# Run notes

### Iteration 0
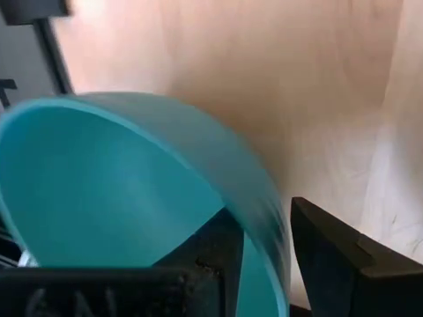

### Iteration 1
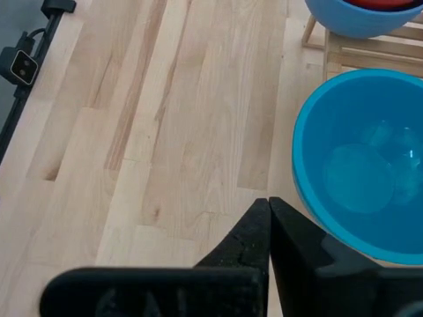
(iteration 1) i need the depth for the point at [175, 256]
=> Approx. 421 mm
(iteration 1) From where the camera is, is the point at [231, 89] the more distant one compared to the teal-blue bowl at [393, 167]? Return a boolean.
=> True
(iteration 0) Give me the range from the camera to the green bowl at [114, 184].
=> Approx. 181 mm
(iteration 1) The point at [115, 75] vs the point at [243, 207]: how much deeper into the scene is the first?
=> Approx. 81 mm
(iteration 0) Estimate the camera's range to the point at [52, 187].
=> Approx. 165 mm
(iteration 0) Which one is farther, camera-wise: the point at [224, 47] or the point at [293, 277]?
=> The point at [293, 277]
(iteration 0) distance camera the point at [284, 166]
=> Approx. 148 mm
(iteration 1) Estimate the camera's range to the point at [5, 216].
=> Approx. 450 mm
